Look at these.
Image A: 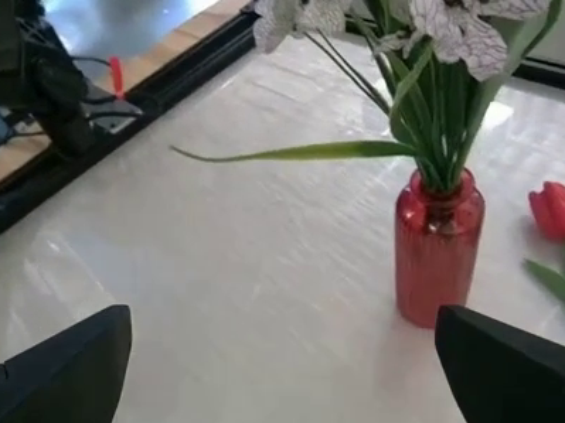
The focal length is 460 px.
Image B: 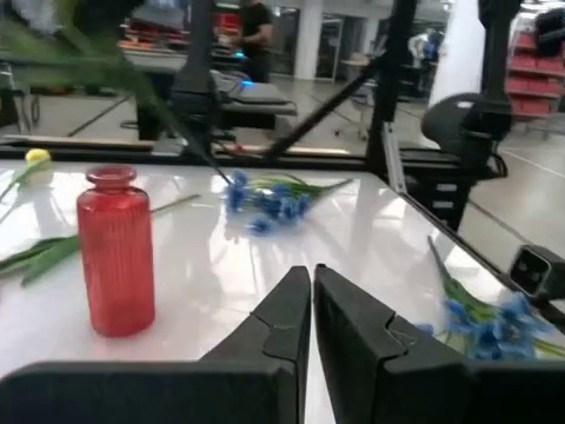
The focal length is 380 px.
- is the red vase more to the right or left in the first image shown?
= right
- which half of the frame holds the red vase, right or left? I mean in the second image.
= left
